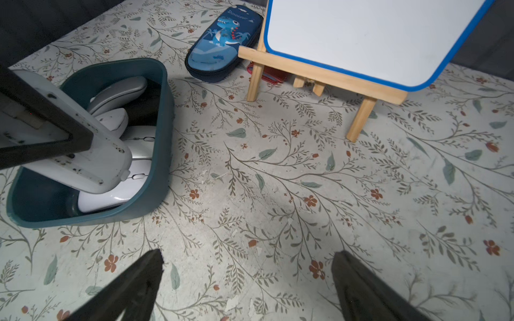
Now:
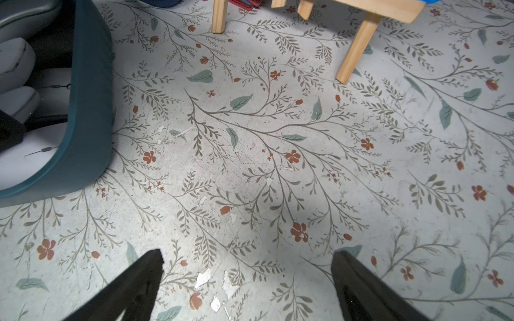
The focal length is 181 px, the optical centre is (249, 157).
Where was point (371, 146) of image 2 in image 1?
[380, 196]
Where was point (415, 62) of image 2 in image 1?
[416, 126]
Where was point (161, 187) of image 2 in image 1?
[202, 219]
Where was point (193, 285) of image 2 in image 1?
[223, 309]
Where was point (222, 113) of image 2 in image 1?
[252, 162]
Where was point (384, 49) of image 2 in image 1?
[387, 115]
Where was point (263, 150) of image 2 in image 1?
[285, 194]
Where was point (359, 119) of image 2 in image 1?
[368, 172]
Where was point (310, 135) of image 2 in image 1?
[325, 183]
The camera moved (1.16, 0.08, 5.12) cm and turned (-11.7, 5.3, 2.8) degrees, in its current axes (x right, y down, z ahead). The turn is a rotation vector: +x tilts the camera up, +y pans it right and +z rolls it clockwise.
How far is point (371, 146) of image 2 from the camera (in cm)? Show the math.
In image 1: (380, 196)
Lens distortion: small
Corrected for the turn = (380, 196) rotated by (11.7, -5.3, -2.8) degrees = (355, 152)
Disparity in x = 355 - 371 = -16 px
Pixels from centre = 355 - 249 = 106 px
Depth = (focal length · move right - pixels from centre · move ahead) / disparity = (181 · 1.16 - 106 · 5.12) / (-16) = (209.96 - 542.72) / (-16) = -332.76 / (-16) = 20.8 cm
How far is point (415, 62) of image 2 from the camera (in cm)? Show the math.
In image 1: (416, 126)
Lens distortion: small, but non-square pixels can throw off triangulation
Depth ≈ 24.7 cm
